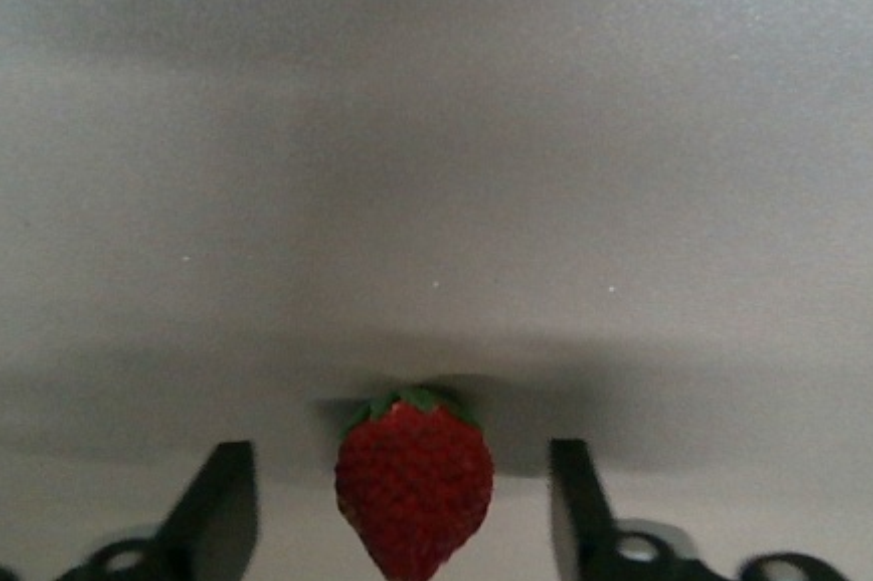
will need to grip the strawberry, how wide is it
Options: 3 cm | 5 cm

3 cm

